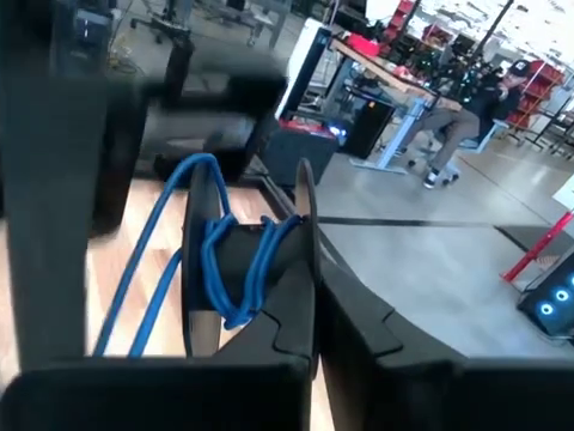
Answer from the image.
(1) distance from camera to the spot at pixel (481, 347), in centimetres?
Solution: I'd say 191 centimeters.
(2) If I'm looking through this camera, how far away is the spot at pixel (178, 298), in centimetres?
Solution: The depth is 39 centimeters.
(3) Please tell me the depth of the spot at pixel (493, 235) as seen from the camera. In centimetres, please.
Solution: Close to 315 centimeters.
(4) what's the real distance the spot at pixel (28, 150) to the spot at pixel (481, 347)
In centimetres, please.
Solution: That's roughly 219 centimeters.
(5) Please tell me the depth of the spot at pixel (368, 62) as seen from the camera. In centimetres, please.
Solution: Maybe 303 centimeters.
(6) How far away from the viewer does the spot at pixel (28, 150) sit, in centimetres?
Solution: Depth: 8 centimeters.
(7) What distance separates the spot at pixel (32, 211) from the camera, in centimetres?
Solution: I'd say 7 centimeters.
